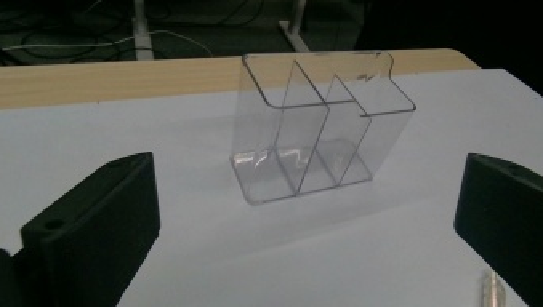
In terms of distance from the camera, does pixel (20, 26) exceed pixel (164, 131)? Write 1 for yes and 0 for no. 1
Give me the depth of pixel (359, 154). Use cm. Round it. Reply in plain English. The camera's distance to pixel (359, 154) comes out to 28cm.
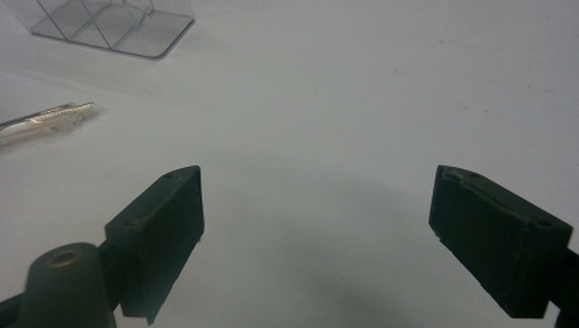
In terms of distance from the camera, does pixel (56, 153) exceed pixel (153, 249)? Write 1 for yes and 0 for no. 1
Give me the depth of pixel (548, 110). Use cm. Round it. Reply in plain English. The camera's distance to pixel (548, 110) comes out to 18cm.
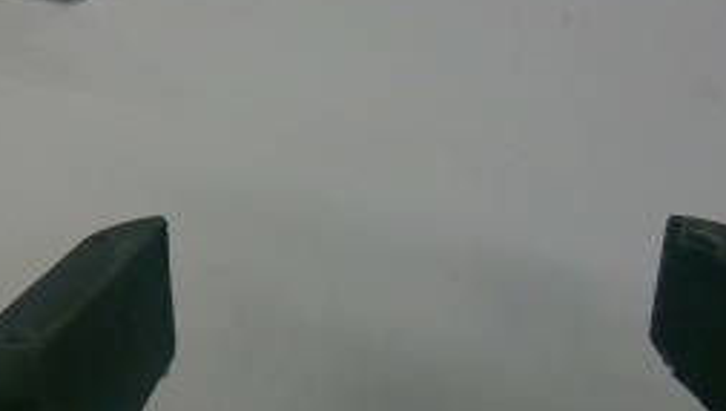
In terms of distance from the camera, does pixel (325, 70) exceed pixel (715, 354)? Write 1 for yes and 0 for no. 1
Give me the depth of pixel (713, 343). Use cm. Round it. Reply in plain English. The camera's distance to pixel (713, 343) comes out to 8cm.
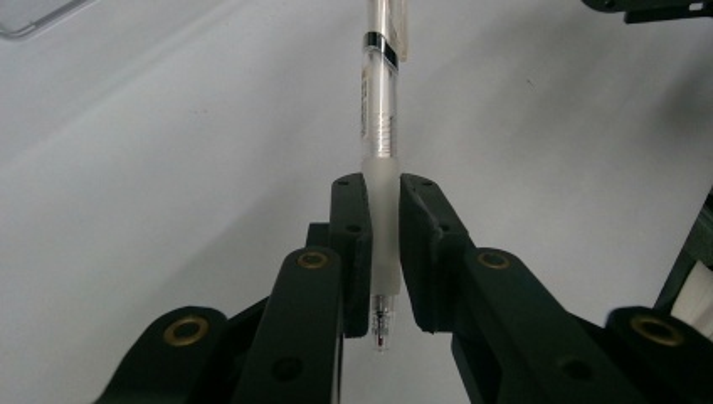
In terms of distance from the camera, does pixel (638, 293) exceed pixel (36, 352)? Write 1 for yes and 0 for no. 1
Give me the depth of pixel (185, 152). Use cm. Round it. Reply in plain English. The camera's distance to pixel (185, 152) comes out to 15cm.
